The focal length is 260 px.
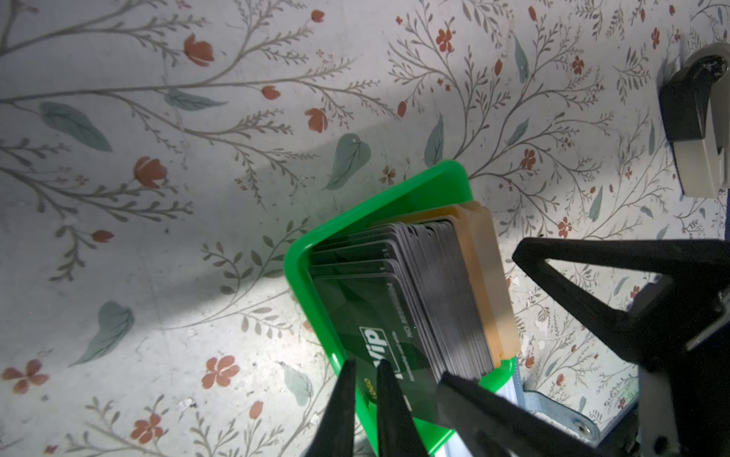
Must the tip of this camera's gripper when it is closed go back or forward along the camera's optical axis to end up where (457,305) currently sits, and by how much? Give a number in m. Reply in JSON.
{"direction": "forward", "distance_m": 0.027}

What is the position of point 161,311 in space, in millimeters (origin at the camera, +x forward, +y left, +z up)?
(116, 93, -35)

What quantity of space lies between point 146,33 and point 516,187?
0.232 m

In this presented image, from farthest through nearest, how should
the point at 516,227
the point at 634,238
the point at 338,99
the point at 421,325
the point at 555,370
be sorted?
the point at 634,238
the point at 555,370
the point at 516,227
the point at 338,99
the point at 421,325

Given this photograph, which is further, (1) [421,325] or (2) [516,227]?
(2) [516,227]

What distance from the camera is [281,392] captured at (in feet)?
0.468

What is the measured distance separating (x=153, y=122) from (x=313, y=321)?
0.338 feet

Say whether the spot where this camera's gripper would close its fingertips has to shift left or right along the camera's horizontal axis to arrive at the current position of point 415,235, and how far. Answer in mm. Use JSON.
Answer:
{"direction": "right", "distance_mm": 23}

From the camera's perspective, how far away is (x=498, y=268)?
13.1 centimetres

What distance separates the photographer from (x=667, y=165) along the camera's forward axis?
29.2 cm

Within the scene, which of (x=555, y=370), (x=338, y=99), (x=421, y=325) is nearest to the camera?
(x=421, y=325)

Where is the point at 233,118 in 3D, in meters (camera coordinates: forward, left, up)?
(0.119, 0.061, 0.048)

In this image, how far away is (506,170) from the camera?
0.193 metres

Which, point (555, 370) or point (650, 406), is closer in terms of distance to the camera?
point (650, 406)

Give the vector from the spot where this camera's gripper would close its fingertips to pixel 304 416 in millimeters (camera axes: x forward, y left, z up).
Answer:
(56, 35, -52)

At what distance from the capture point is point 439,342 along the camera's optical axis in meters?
0.117

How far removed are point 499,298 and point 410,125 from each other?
10.4 cm

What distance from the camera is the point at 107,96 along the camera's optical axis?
0.333ft

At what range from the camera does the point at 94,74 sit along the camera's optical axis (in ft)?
0.326

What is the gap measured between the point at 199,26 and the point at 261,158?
5.6 cm

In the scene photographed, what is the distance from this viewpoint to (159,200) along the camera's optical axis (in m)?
0.112

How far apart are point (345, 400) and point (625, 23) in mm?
363

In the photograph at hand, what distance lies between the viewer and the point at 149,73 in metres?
0.106

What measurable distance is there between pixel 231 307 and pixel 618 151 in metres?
0.354

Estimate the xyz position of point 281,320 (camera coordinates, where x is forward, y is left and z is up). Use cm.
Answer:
(13.8, 4.5, -4.6)

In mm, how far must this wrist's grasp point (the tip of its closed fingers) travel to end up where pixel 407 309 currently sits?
30
